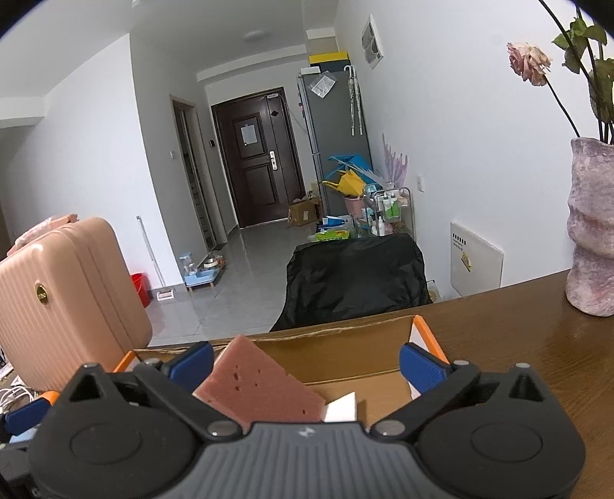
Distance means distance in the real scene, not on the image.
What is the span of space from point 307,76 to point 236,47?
1618 mm

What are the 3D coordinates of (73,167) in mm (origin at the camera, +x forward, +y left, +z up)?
(2005, 2378, 1118)

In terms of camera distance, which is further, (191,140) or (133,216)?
(191,140)

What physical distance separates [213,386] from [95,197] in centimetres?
297.1

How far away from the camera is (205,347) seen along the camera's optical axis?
12.0 cm

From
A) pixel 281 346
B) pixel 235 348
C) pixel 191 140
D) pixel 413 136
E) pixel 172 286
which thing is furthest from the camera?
pixel 191 140

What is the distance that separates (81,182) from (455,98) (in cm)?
312.0

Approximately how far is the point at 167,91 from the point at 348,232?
2.578 metres

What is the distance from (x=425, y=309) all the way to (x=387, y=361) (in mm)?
136

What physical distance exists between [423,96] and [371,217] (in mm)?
939

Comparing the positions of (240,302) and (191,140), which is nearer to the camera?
(240,302)

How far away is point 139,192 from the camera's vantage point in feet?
7.199

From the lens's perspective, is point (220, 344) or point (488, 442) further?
point (220, 344)

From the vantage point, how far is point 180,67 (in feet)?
8.917

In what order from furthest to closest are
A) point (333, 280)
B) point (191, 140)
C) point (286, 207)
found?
point (286, 207), point (191, 140), point (333, 280)

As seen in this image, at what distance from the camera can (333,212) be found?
9.156 ft

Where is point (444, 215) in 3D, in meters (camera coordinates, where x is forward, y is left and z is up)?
(1.274, -0.671, 0.302)

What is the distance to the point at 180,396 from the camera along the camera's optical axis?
68 millimetres

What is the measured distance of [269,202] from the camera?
4447 millimetres

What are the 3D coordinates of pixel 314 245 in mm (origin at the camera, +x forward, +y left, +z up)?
(1053, -26, 117)

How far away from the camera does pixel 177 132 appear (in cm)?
274.3

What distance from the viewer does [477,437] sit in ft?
0.153

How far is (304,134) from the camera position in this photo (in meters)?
4.016
